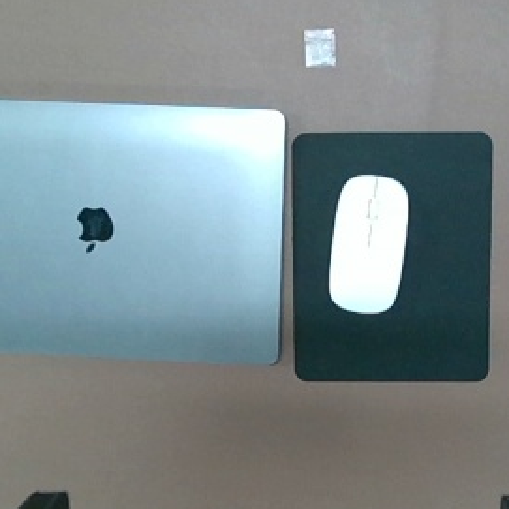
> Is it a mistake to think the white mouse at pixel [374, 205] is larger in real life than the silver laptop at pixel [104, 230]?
yes
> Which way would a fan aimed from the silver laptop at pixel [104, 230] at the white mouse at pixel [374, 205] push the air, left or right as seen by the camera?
right
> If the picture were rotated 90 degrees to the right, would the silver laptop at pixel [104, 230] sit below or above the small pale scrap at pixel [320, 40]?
above
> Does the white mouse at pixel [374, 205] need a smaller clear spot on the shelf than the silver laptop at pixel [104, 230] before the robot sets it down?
yes
